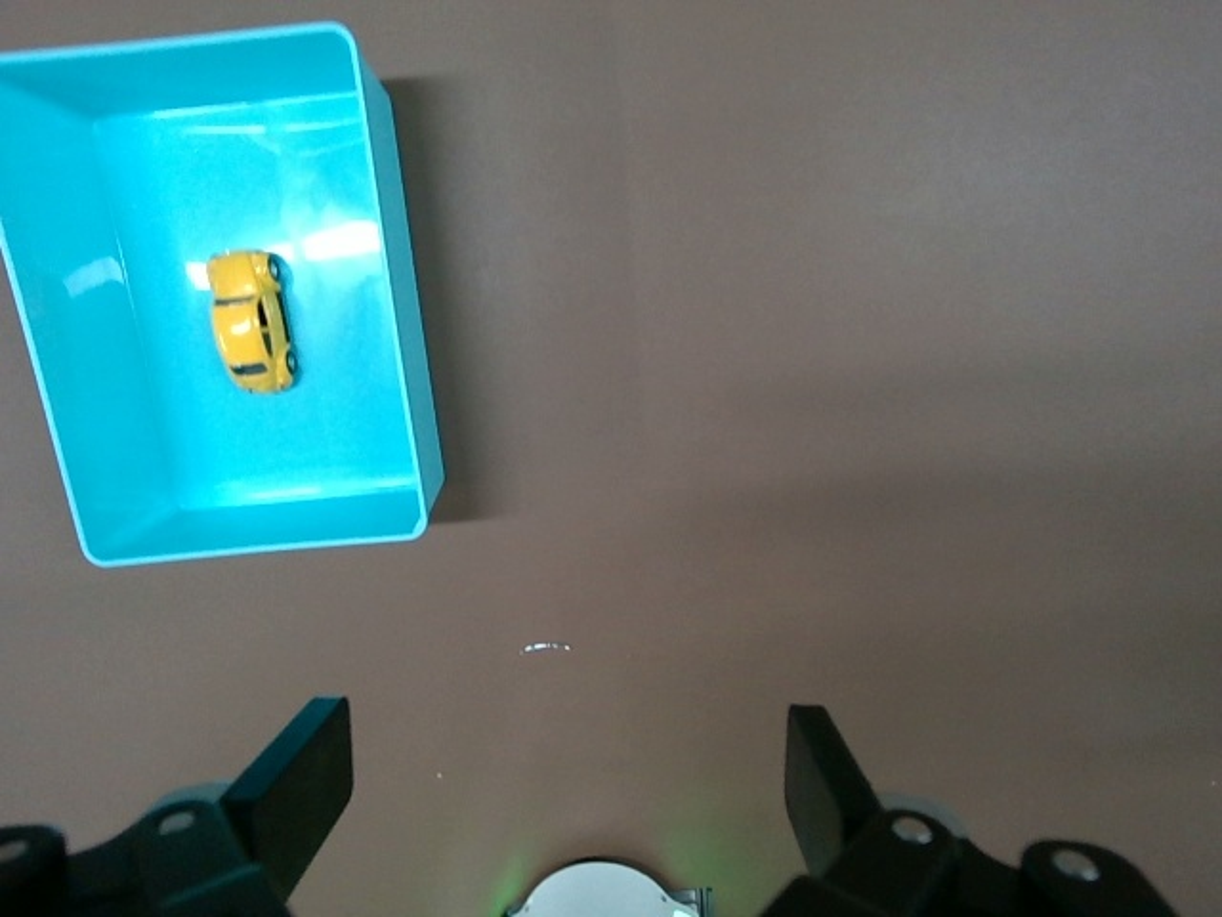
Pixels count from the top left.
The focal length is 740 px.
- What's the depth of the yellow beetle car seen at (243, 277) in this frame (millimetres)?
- Its depth is about 532 mm.
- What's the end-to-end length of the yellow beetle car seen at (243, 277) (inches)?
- 4.0 in.
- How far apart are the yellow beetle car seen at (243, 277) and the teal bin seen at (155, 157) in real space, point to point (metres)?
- My estimate is 0.114 m.
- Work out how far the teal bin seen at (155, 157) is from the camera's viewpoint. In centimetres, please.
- Close to 53.9 cm.
